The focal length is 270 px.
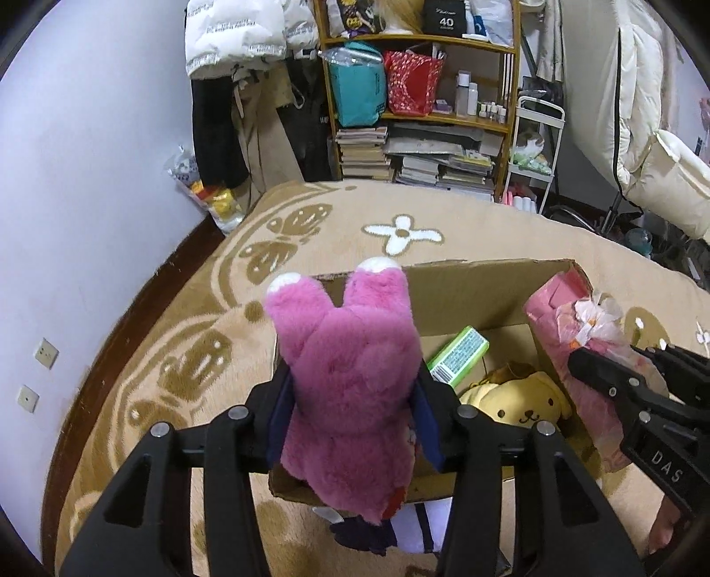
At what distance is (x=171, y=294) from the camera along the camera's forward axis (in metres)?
1.02

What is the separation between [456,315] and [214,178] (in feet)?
3.26

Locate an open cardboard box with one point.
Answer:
(466, 289)

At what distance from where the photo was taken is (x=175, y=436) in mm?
62

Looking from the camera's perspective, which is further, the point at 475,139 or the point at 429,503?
the point at 475,139

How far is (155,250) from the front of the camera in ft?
3.01

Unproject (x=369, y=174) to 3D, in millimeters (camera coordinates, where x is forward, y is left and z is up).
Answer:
(1049, -74, 470)

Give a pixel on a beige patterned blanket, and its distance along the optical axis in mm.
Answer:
[400,222], 404 mm

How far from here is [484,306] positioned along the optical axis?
0.23m

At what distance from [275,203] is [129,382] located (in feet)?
1.37

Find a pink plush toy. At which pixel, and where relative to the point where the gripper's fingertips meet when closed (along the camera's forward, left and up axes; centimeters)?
[351, 355], offset (-4.1, 0.0, 1.3)

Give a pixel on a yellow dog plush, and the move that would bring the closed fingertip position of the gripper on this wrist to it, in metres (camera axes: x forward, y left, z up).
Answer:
[524, 404], offset (0.043, -0.139, -0.057)

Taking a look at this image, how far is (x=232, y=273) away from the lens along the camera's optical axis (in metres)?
0.38

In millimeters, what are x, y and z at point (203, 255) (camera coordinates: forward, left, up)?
(1154, 698, 160)

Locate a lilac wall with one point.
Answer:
(89, 178)

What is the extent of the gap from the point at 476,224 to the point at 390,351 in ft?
1.24

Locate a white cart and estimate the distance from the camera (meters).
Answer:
[542, 177], 0.783 meters

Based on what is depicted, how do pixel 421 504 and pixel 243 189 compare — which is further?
pixel 243 189

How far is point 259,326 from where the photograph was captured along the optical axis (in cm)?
29.8

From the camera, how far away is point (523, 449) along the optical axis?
6.1 cm

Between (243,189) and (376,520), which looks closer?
(376,520)

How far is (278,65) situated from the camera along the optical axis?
729 millimetres

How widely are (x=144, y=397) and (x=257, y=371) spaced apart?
16.4 centimetres
